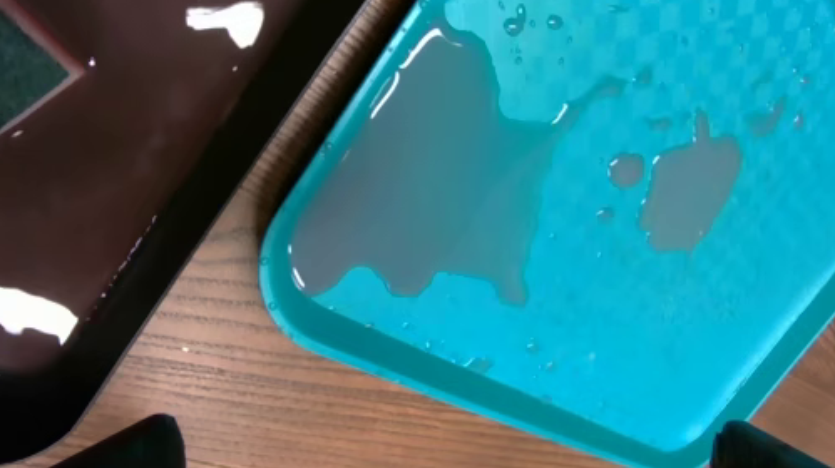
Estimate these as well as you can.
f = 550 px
The lateral offset of the light blue plate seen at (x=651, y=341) from the gripper fingertips is 135 mm right.
In the gripper's forward direction, the gap from the tips to the light blue plate measures 223 mm.
